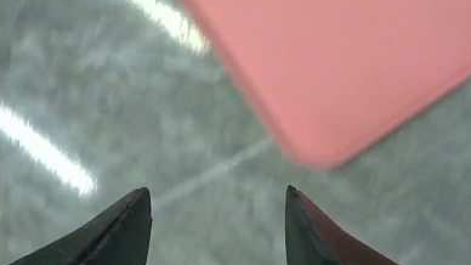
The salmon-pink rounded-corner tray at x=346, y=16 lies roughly 22.1 cm from the fingertips.
